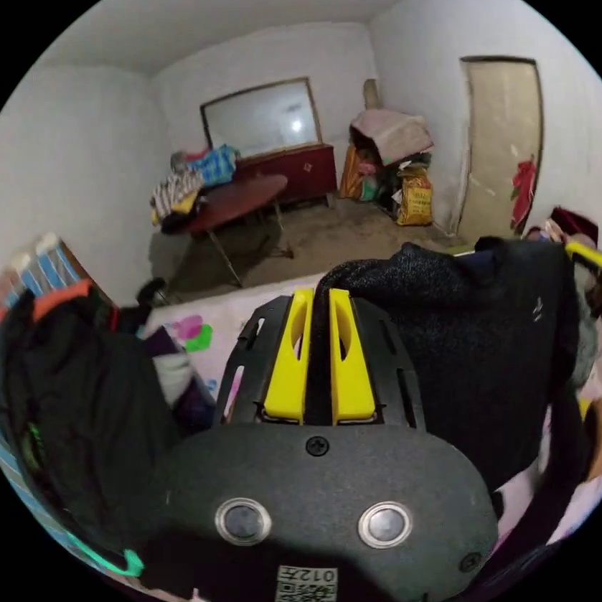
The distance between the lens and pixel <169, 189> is 1.44 m.
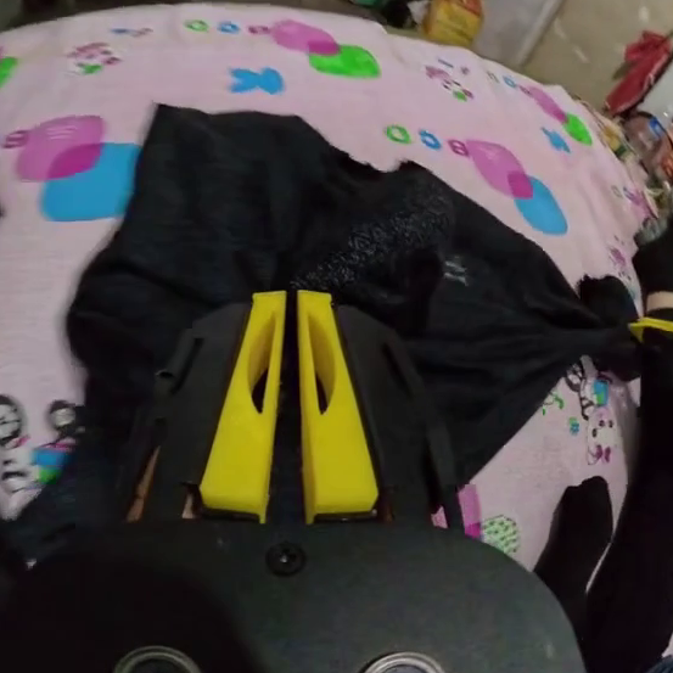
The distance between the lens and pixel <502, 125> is 0.66 m.
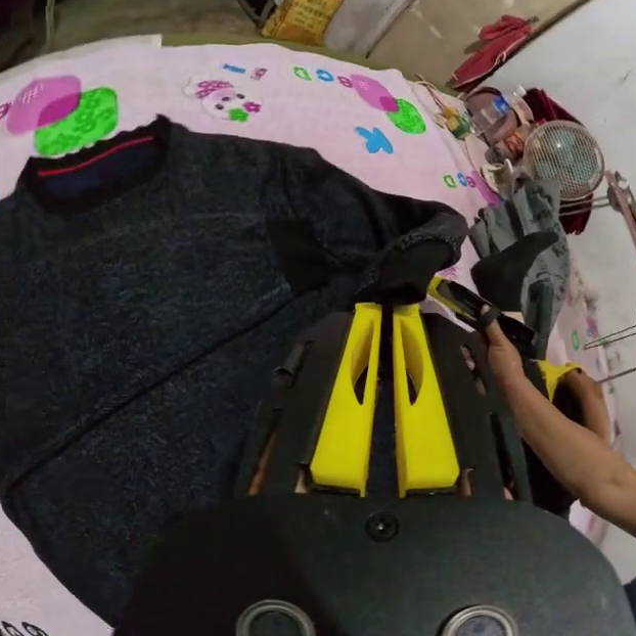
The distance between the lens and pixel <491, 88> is 0.84 m.
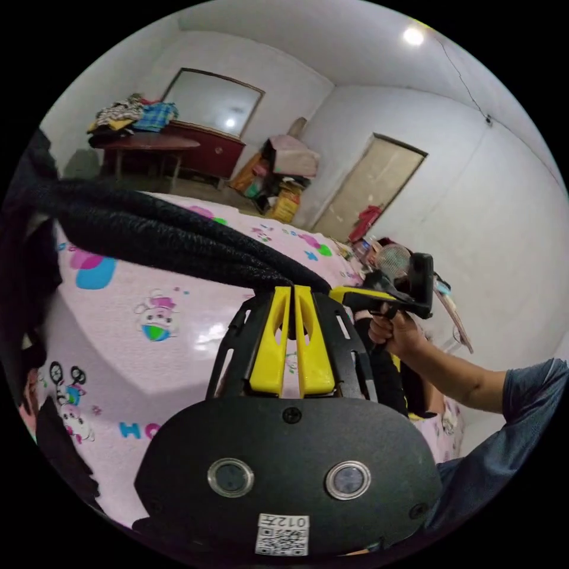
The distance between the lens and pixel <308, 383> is 0.06 m.
